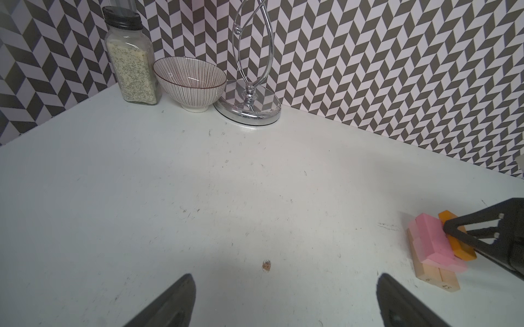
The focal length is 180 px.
Q: Compare the depth of the spice jar and the striped bowl. Which is farther? Format: JSON
A: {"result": "striped bowl"}
Q: Before the grasp: does the striped bowl fit within a 80 mm grip aperture? Format: JSON
A: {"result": false}
